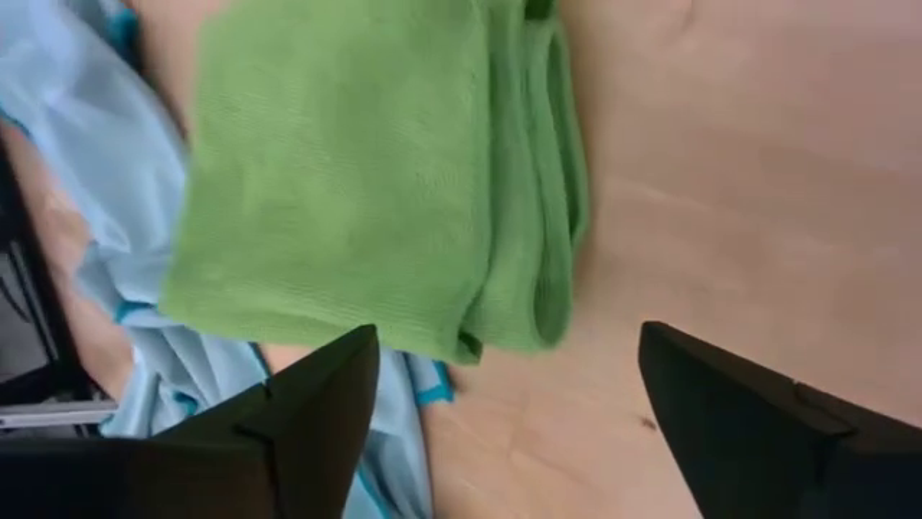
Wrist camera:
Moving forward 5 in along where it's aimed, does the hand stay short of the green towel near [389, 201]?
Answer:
No
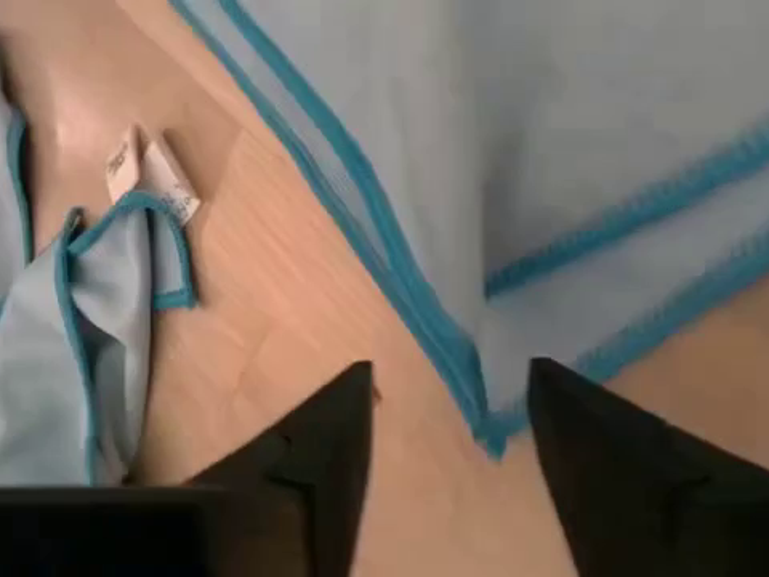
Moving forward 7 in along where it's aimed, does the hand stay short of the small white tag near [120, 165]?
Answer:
No
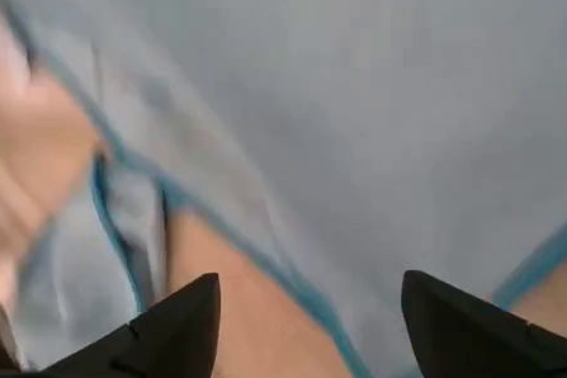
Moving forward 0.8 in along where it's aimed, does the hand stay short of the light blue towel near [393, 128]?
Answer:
Yes
